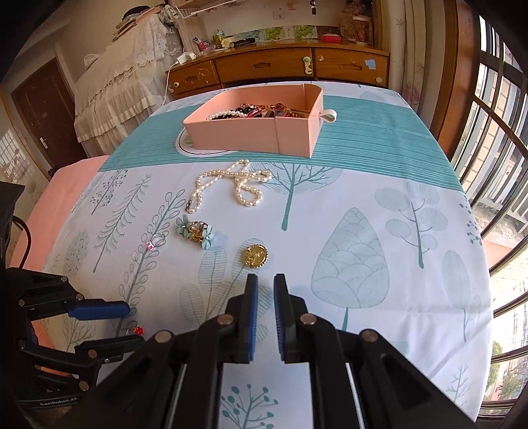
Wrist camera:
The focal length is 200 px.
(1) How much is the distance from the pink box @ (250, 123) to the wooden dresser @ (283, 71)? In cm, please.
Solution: 81.3 centimetres.
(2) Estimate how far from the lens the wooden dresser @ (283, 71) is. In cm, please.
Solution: 72.6 centimetres.
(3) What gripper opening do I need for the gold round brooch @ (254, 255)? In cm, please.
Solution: 2.1 centimetres.
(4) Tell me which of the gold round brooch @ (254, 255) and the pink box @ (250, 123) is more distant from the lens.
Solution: The pink box.
